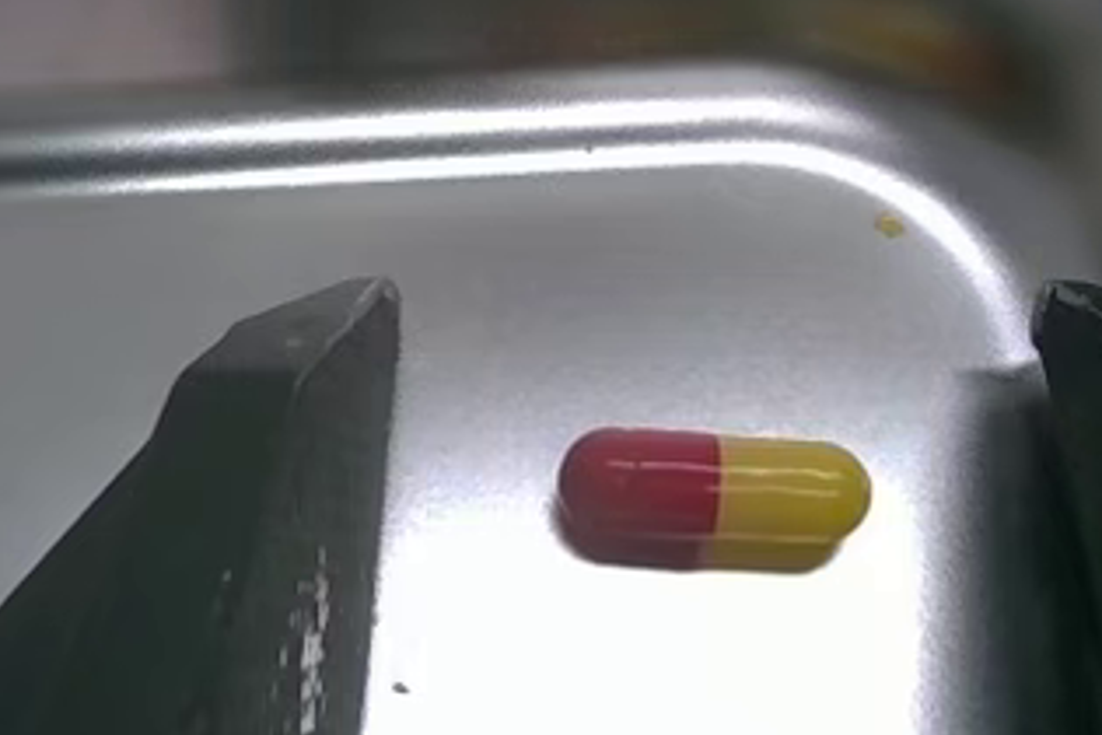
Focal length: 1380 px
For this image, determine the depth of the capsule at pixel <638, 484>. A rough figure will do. Estimated at 0.10 metres.
